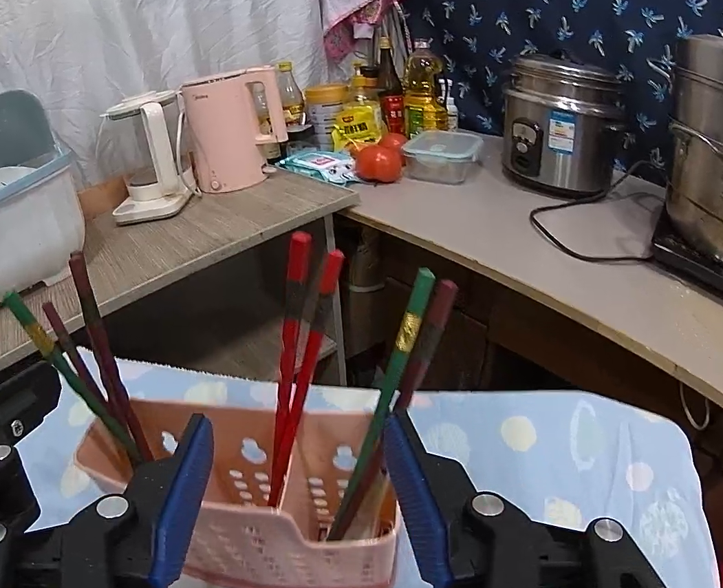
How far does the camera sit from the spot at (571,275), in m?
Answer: around 0.542 meters
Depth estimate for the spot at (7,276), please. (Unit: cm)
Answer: around 46.2 centimeters
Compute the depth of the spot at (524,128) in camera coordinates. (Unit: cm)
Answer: around 72.1 centimeters
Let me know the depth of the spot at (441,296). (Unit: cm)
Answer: around 19.3 centimeters
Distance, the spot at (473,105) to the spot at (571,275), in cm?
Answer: around 81.8 centimeters
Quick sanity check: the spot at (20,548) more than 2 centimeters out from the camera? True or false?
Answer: true
